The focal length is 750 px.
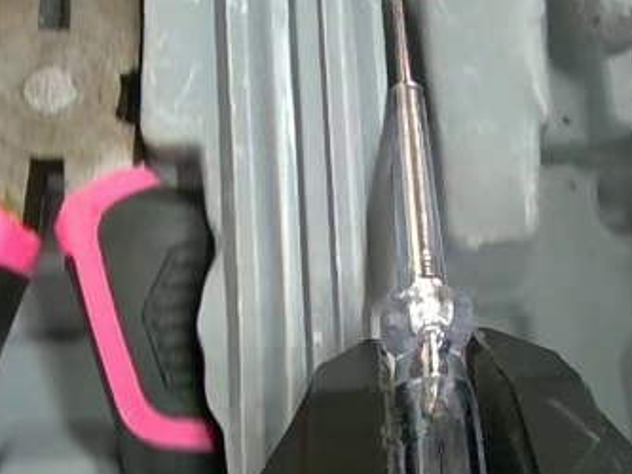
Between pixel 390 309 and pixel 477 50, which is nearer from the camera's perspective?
pixel 390 309

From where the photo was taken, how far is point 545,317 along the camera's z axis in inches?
4.66

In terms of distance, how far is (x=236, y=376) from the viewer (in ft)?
0.345

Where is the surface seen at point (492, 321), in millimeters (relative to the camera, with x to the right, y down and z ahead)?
(29, 14, 119)

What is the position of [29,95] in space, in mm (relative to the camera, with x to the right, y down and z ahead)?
(-44, -22, 119)

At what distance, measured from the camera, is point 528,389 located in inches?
3.07

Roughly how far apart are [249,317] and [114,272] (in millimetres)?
20

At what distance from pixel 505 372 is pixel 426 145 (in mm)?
45

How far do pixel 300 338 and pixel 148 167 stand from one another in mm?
37

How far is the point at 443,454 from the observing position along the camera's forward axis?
84mm

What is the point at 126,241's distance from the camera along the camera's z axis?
0.110m

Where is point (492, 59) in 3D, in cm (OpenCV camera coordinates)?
(2.9, -2.8, 12.1)

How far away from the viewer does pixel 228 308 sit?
108 millimetres

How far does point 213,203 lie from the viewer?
0.114m

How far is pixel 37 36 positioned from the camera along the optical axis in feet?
0.400

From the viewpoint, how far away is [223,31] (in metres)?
0.120

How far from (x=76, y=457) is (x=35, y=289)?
0.029 meters

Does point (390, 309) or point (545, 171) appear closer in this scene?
point (390, 309)

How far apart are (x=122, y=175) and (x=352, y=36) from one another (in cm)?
4.2
